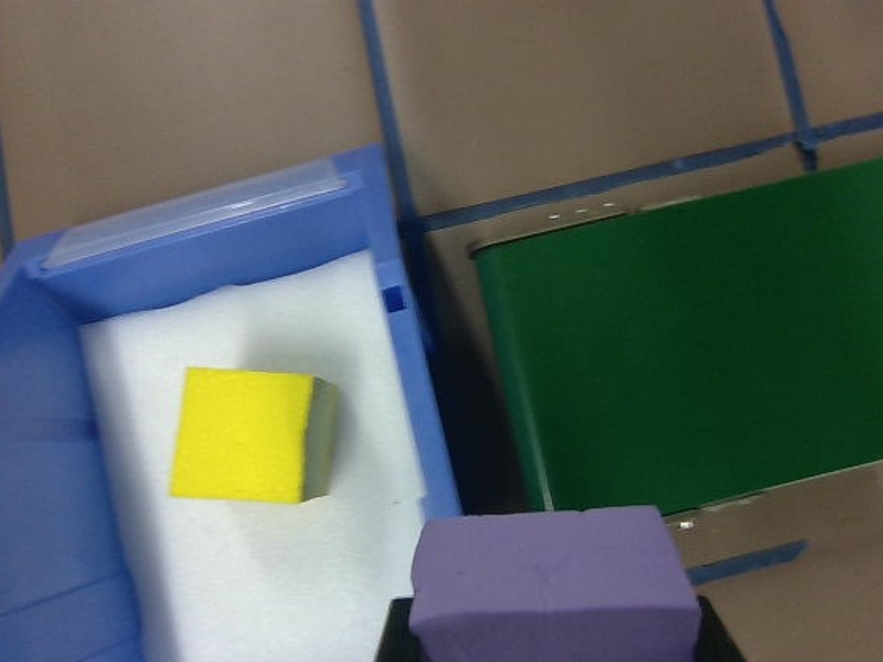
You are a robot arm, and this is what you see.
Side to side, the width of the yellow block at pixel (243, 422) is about 5.7cm.
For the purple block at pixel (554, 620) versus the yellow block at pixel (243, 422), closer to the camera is the purple block.
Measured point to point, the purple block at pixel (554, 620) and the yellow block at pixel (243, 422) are 23.7cm apart.
